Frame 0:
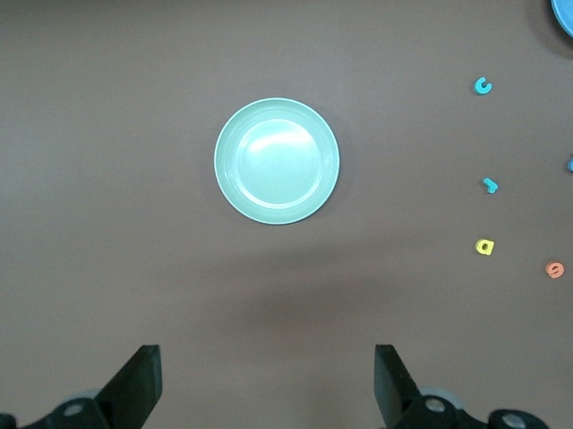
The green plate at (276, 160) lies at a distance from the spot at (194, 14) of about 26.3 cm.
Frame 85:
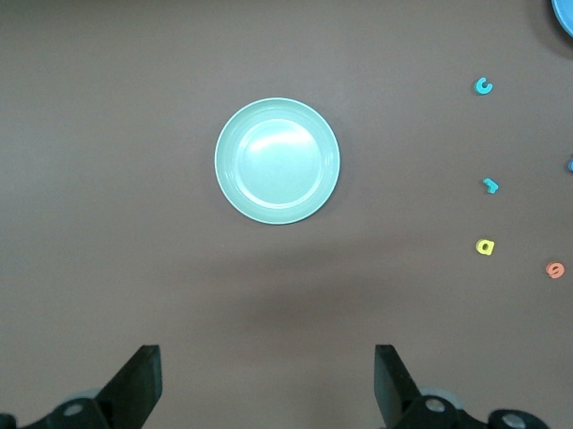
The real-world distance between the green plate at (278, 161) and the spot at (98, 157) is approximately 29.8 cm.
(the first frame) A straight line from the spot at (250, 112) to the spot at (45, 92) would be 34.1 cm long.
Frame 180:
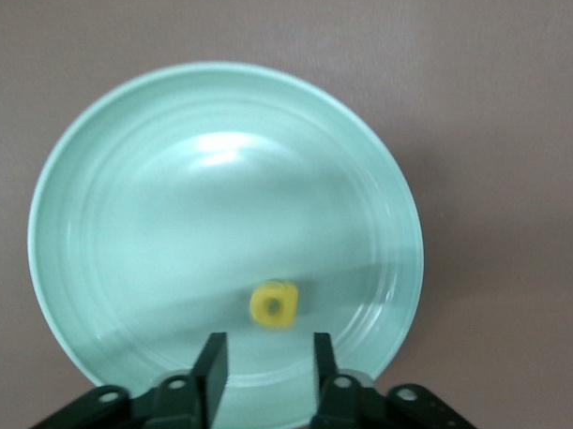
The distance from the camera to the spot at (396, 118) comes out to 18.8 cm.
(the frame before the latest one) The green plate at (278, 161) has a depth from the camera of 58.6 cm.
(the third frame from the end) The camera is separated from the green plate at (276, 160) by 58.6 cm.
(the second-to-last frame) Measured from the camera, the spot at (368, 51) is 56.8 cm away.
